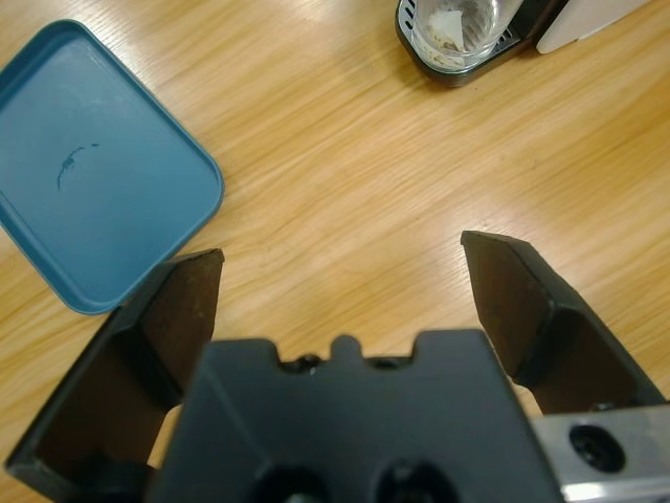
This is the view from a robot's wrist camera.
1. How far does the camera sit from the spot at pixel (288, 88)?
The distance between the lens and the spot at pixel (288, 88) is 26.4 cm.
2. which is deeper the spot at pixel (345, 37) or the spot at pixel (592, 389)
Between the spot at pixel (345, 37) and the spot at pixel (592, 389), the more distant from the lens is the spot at pixel (345, 37).
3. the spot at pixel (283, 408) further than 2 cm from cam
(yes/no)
yes
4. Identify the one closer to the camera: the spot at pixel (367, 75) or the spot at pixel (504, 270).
Between the spot at pixel (367, 75) and the spot at pixel (504, 270), the lens is nearest to the spot at pixel (504, 270).
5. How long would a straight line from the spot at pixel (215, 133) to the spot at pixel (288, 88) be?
The actual distance between the spot at pixel (215, 133) and the spot at pixel (288, 88) is close to 7.3 cm.
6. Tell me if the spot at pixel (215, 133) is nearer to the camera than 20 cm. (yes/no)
no
